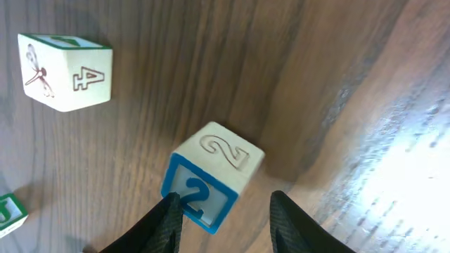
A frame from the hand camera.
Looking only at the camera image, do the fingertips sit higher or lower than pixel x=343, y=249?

higher

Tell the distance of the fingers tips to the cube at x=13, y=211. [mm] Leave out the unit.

247

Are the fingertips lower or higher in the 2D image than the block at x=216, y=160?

lower

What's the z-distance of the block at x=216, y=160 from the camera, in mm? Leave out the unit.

91

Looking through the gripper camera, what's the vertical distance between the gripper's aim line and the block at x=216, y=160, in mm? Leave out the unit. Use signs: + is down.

-21

